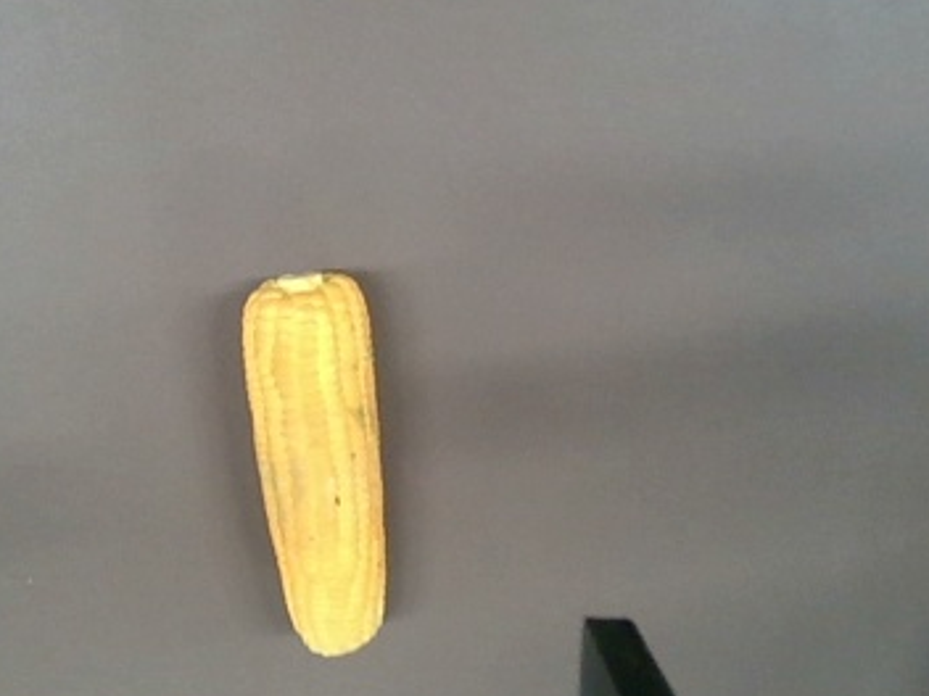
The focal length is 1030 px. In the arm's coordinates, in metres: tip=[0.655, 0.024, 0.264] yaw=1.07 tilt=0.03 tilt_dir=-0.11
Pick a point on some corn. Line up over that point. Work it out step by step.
Corn: pixel (307, 320)
Where the gripper would land: (315, 346)
Gap right in the picture ~ -0.003 m
Gap up in the picture ~ 0.010 m
Picture right, in the arm's axes = (cos(yaw), sin(yaw)) = (cos(1.07), sin(1.07)) = (0.480, 0.877)
Picture up, in the arm's axes = (-sin(yaw), cos(yaw)) = (-0.877, 0.480)
Move = gap right * picture right + gap up * picture up = -0.003 * (0.480, 0.877) + 0.010 * (-0.877, 0.480) = (-0.010, 0.002) m
New position = tip + move = (0.655, 0.024) + (-0.010, 0.002) = (0.645, 0.026) m
Length of the move = sqrt((-0.010)**2 + 0.002**2) = 0.010 m
Lined up already (within 0.02 m)? 0.010 < 0.02, so yes
